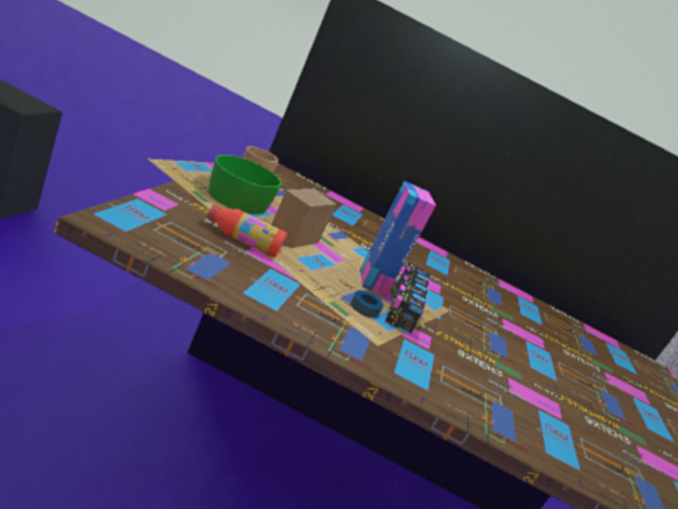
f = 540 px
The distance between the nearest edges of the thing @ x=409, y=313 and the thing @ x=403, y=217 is 1.1cm.
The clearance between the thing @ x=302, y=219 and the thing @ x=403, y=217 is 10.2cm.
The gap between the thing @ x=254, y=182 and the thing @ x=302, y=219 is 5.2cm.
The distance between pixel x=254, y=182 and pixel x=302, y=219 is 22.6cm.
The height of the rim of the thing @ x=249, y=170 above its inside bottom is 6.0cm.
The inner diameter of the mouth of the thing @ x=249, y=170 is 13.0cm.
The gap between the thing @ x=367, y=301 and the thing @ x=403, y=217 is 4.9cm.
